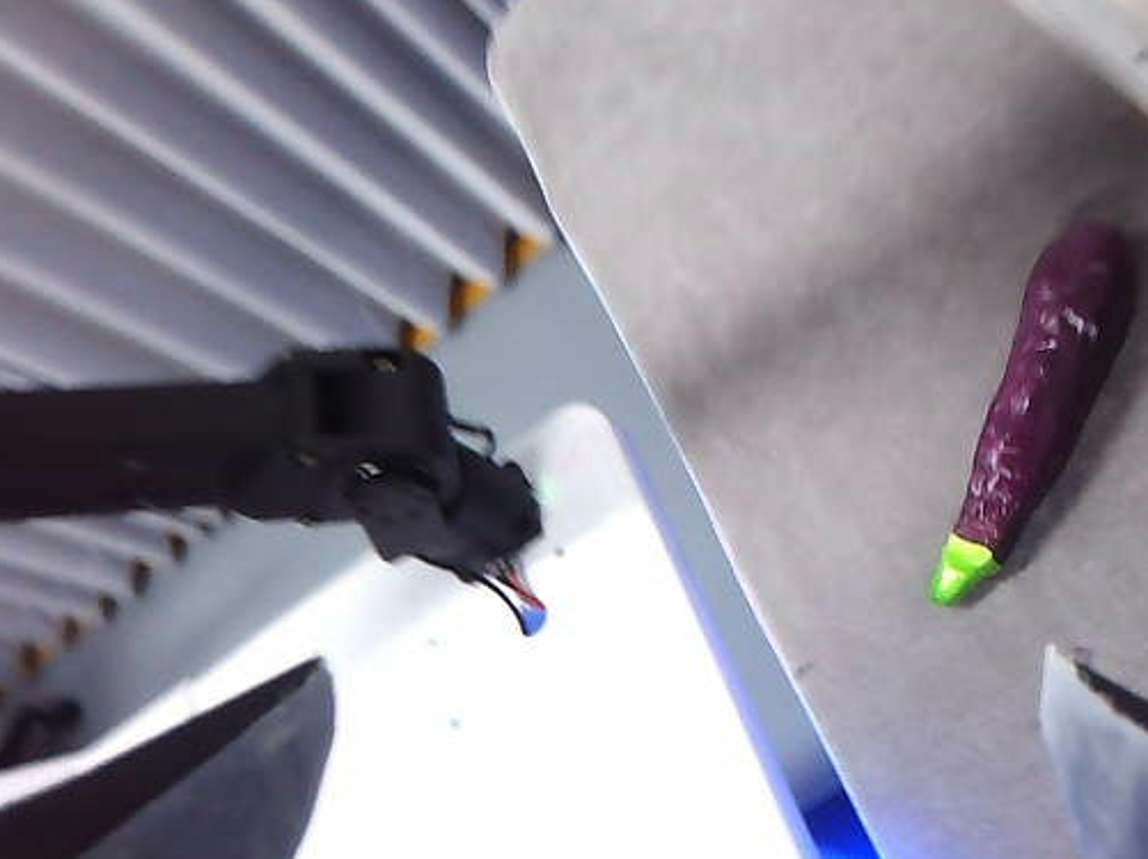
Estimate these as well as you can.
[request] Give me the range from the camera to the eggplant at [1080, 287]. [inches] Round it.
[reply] roughly 16 in
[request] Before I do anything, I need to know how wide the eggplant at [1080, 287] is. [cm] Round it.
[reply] roughly 4 cm
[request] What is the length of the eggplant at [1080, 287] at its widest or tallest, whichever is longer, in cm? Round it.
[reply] roughly 15 cm
